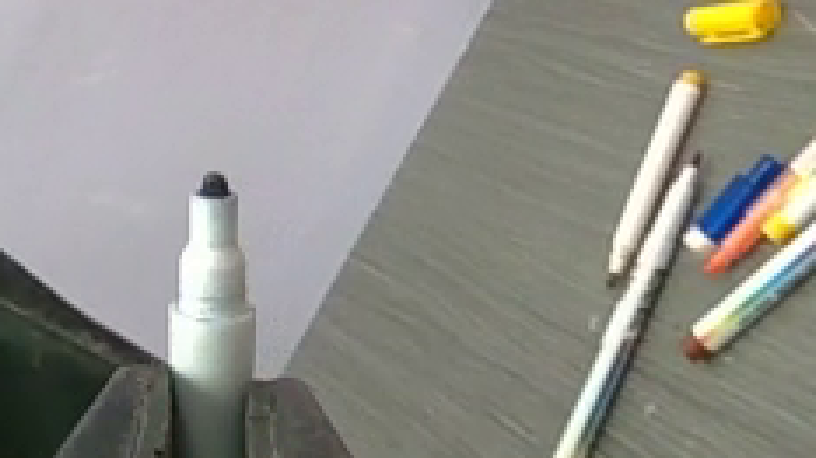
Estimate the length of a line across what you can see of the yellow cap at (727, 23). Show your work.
Physical size ≈ 3.8 cm
Opposite edges: (684, 30), (781, 16)
Apparent size = √((781 - 684)² + (30 - 16)²) = 98 px
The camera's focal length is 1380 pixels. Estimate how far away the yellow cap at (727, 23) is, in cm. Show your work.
Depth = focal length × physical size / apparent size = 1380 × 3.8 / 98 = 53.5 cm
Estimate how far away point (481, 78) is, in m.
0.679
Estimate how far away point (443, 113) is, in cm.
70.0
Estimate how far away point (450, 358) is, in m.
0.588
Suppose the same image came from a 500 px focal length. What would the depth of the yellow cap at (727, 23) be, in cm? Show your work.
Depth = focal length × physical size / apparent size = 500 × 3.8 / 98 = 19.4 cm
